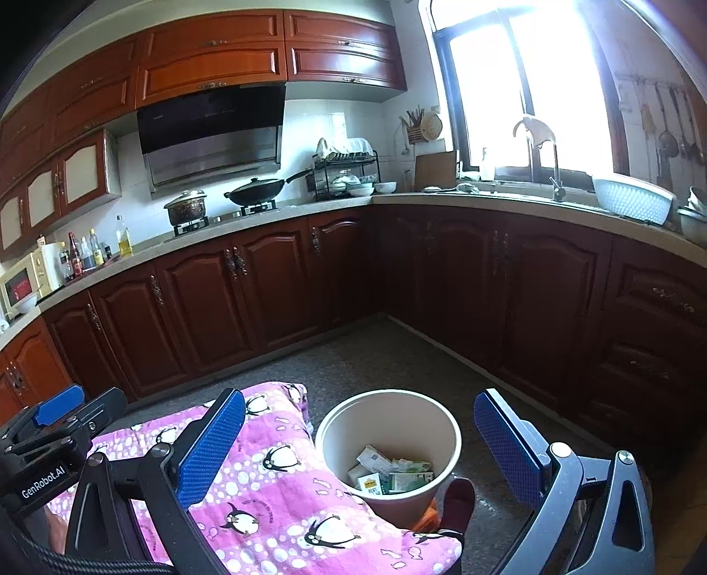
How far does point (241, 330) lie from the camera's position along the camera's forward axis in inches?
52.79

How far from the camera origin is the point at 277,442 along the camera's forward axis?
375 mm

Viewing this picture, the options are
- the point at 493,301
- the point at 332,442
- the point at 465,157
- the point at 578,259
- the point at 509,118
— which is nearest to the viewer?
the point at 332,442

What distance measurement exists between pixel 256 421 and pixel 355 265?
4.090 ft

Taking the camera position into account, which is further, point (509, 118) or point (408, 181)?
point (408, 181)

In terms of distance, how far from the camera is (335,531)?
227mm

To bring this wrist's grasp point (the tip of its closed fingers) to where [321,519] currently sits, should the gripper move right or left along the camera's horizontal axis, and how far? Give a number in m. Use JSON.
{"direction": "left", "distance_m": 0.041}

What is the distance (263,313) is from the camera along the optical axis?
1376mm

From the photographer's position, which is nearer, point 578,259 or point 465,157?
point 578,259

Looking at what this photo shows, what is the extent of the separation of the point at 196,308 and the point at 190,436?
4.329ft

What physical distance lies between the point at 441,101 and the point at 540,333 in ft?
5.129

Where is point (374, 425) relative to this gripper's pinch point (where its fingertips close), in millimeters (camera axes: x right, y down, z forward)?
(41, 219, 467)

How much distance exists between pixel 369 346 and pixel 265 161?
136.6cm

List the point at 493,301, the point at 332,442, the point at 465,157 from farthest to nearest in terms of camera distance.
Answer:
the point at 465,157
the point at 493,301
the point at 332,442

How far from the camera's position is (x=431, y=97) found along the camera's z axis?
136.6 cm

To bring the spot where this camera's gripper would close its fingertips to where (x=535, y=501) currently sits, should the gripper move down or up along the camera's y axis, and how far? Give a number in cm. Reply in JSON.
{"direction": "down", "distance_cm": 2.2}

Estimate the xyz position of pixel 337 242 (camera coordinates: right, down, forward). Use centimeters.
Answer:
(-9.9, -39.6, 145.7)

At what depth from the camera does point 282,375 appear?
4.572 ft

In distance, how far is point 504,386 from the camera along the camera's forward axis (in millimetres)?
1045

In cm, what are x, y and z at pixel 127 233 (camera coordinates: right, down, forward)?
(-133.8, -47.7, 113.2)

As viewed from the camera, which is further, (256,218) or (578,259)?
(256,218)

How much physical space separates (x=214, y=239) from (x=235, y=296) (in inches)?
12.08

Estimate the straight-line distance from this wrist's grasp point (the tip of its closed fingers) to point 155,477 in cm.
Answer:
9.7

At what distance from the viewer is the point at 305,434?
1.351 feet

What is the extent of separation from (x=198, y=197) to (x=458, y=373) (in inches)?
62.84

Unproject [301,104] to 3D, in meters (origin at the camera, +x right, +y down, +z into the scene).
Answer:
(-0.394, -1.511, 1.505)

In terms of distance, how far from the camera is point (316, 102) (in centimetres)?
154.9
